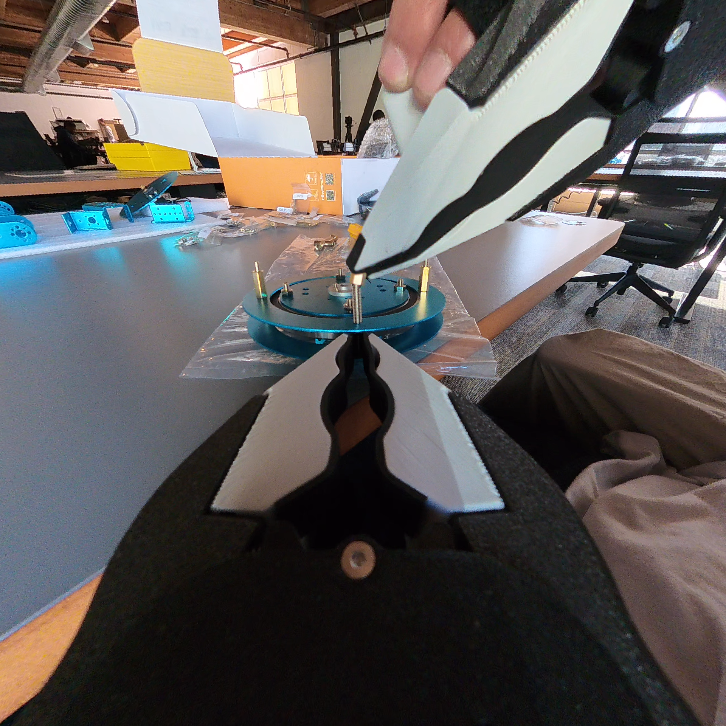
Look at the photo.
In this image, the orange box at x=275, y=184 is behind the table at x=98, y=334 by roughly 36.0 centimetres.
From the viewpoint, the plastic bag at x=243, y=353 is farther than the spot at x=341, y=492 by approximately 5.9 centimetres.
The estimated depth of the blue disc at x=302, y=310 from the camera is 15.6 centimetres.
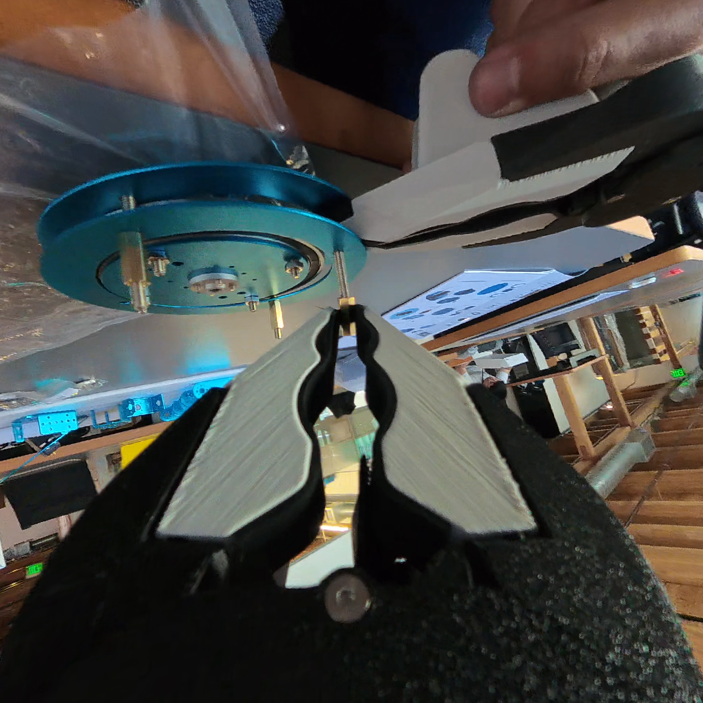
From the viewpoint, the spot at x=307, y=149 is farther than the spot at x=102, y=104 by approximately 4.2 centimetres.
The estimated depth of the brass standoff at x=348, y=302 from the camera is 14.2 centimetres.
